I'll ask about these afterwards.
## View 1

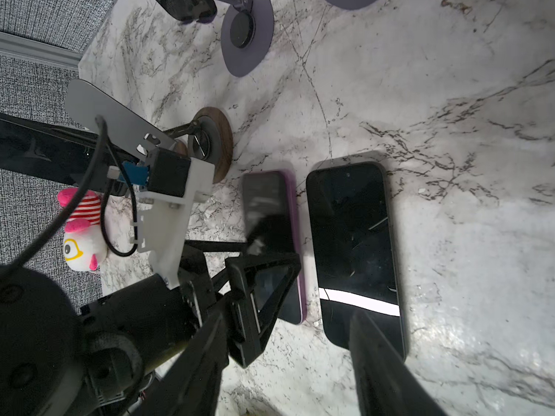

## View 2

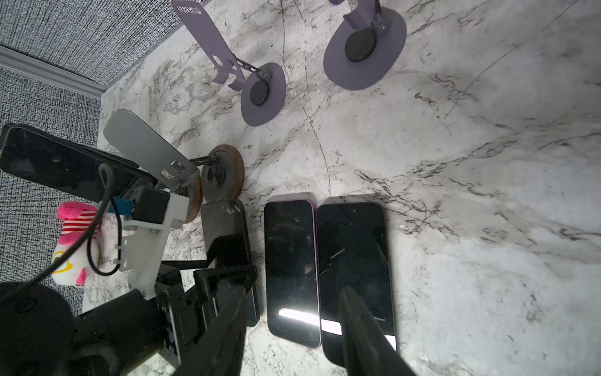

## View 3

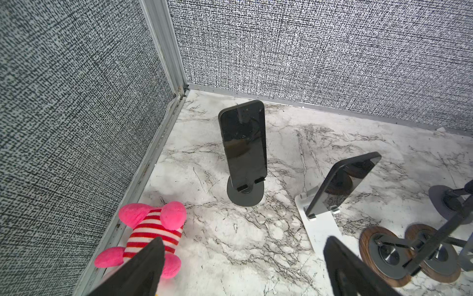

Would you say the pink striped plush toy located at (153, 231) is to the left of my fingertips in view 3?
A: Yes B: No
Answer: A
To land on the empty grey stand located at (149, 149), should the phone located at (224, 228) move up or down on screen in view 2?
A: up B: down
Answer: A
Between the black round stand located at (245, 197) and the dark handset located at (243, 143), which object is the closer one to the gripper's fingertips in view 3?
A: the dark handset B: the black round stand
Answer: A
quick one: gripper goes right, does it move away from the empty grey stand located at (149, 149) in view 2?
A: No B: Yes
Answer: B
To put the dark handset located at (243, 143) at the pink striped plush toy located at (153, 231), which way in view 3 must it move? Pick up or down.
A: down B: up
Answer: A
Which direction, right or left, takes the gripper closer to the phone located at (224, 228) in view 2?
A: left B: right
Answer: A
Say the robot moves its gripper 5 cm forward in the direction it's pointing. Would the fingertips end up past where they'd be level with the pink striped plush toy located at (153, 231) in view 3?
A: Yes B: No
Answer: B
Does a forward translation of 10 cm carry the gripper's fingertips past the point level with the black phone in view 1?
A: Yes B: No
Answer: B
